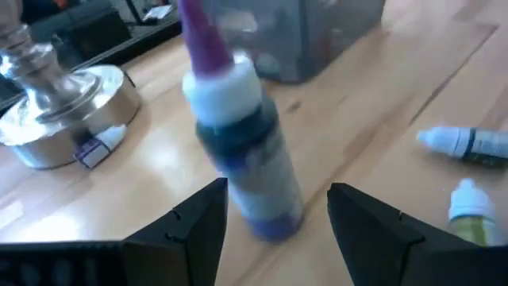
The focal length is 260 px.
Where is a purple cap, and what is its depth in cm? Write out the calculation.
Position in the image: (210, 55)
Endpoints: (185, 40), (217, 31)
Apparent size = √((217 − 185)² + (40 − 31)²) = 33 px
Actual size ≈ 1.0 cm
Distance = focal length × actual size / apparent size = 260 × 1.0 / 33 = 7.9 cm
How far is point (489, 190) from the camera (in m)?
0.131
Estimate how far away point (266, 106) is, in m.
0.095
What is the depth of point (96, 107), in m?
0.231
